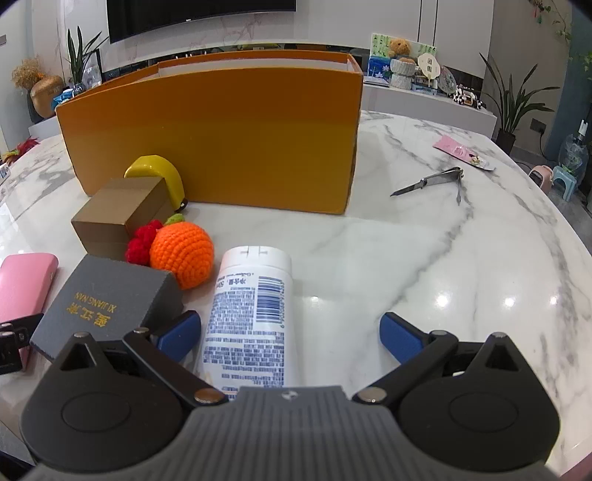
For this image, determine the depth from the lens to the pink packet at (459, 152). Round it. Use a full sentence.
Seen from the camera, the pink packet at (459, 152) lies at a depth of 35 cm.
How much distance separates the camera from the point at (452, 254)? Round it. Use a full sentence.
The distance from the camera to the point at (452, 254) is 18 cm.
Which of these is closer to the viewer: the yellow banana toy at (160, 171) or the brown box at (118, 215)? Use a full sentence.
Weighing the yellow banana toy at (160, 171) against the brown box at (118, 215) for camera distance, the nearer is the brown box.
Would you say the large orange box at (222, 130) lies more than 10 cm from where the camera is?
yes
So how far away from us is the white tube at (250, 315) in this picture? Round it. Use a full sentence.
The camera is separated from the white tube at (250, 315) by 12 cm.
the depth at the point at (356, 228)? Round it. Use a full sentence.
The range from the camera to the point at (356, 228) is 20 cm.
